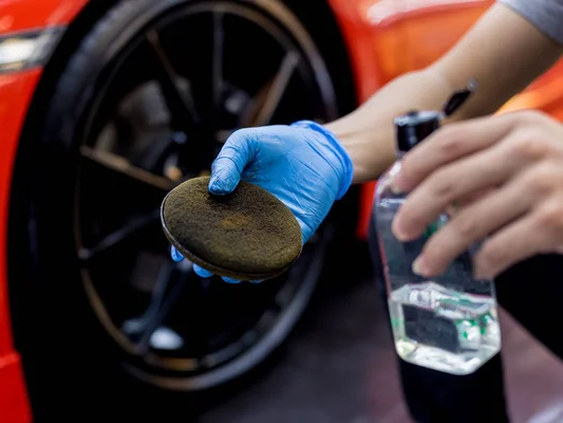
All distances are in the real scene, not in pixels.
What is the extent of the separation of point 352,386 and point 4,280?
0.69 meters

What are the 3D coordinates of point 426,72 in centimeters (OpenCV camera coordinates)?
(20, -19, 103)

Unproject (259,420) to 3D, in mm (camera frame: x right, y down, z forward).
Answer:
(-40, 373, 1354)

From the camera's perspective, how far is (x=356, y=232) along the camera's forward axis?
1600 millimetres

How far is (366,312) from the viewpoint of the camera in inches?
66.1

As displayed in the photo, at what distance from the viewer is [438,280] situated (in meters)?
0.82

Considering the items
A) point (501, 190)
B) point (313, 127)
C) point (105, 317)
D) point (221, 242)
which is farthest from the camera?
point (105, 317)

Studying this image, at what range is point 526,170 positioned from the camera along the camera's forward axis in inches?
20.2

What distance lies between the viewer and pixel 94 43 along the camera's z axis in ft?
3.72

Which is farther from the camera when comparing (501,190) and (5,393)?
(5,393)

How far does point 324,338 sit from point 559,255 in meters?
0.78

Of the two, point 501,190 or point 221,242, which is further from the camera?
point 221,242

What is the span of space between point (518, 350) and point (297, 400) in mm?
484

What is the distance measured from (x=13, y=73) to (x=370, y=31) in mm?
711

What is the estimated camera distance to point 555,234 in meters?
0.52

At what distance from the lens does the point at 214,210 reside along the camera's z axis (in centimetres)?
65

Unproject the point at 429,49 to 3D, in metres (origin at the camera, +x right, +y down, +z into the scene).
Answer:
(0.30, -0.33, 1.53)

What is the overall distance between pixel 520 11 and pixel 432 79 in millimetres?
142

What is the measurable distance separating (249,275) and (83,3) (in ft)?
2.20

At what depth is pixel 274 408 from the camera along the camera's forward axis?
1383 mm

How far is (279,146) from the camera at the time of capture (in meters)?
0.78

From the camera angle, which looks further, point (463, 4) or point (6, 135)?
point (463, 4)

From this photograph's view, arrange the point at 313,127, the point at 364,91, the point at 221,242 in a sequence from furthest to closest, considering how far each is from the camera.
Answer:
the point at 364,91
the point at 313,127
the point at 221,242
